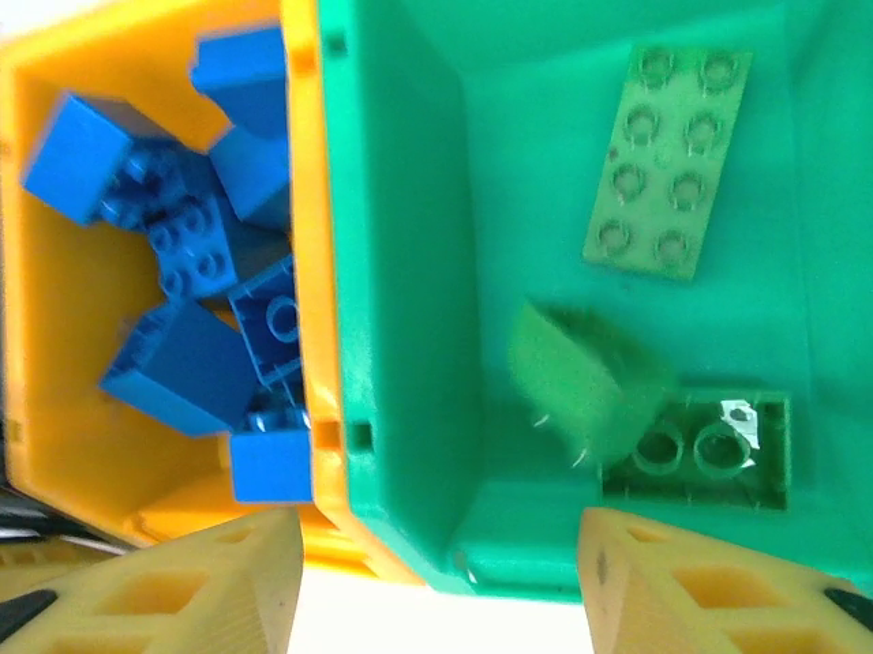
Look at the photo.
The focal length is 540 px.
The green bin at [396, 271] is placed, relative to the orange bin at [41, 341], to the right in this shot.
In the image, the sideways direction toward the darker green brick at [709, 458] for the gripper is right.
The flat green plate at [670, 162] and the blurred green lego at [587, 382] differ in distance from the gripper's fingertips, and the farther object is the flat green plate.
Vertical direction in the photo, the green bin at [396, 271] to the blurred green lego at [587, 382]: down.
